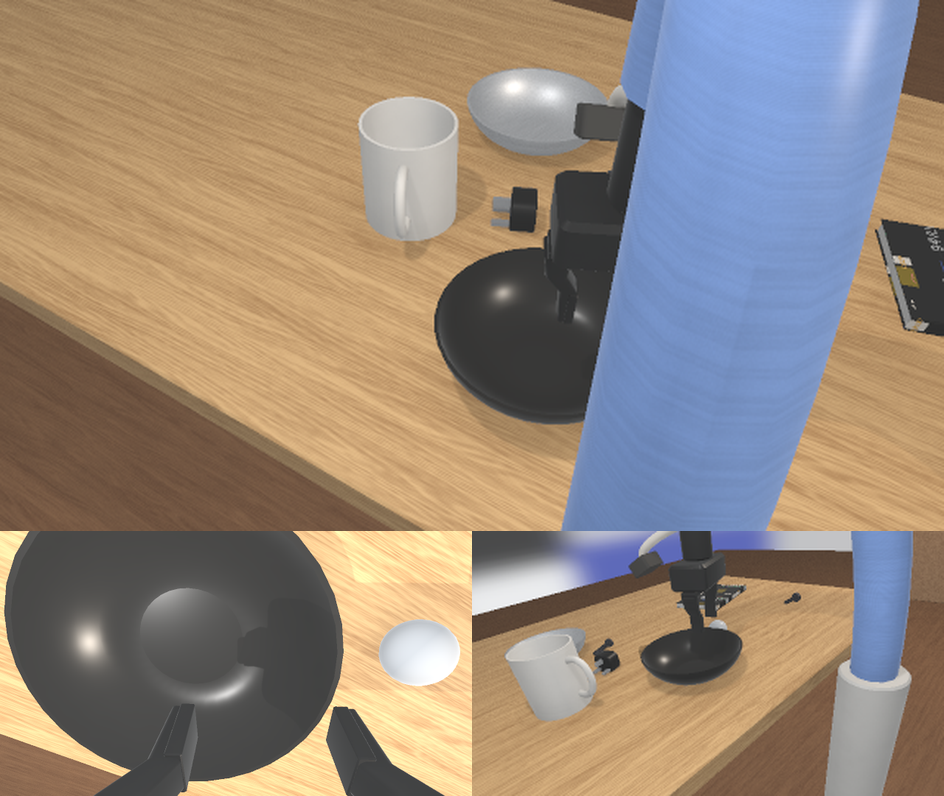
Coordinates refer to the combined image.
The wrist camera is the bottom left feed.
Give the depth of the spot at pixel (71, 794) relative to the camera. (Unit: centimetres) 125.8 cm.
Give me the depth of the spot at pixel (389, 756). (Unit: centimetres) 22.4 cm.
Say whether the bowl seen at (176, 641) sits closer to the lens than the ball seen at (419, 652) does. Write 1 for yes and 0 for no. 0
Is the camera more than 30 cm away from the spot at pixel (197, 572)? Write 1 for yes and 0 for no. 0
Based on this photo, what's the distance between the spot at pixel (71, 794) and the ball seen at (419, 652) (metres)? 1.568 m.
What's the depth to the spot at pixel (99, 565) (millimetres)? 141 mm.
